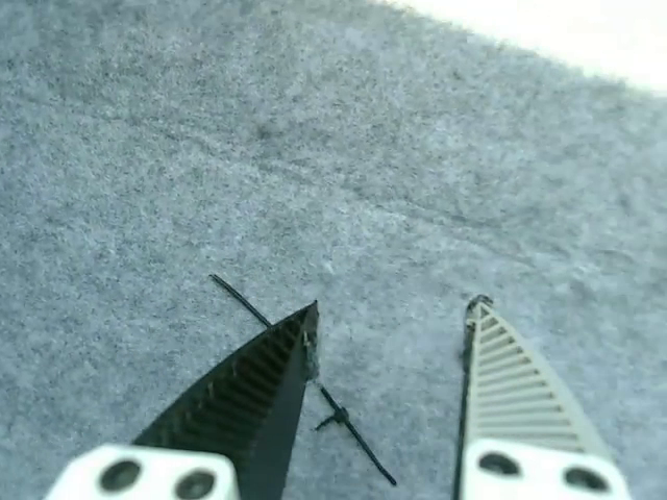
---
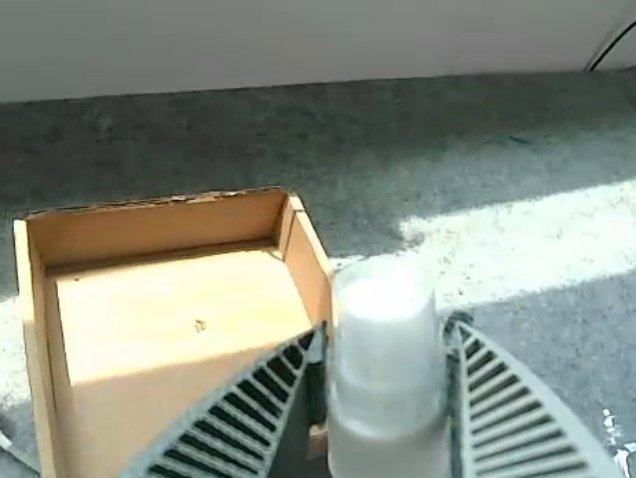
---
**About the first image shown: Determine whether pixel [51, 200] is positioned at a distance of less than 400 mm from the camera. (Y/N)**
Y

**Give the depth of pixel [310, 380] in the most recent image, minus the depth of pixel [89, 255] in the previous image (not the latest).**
-63 mm

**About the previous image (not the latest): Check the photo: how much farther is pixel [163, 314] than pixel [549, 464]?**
around 115 mm

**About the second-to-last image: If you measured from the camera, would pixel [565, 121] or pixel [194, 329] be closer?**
pixel [565, 121]

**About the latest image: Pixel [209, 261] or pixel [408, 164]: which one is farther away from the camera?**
pixel [408, 164]

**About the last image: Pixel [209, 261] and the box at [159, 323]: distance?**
around 53 mm

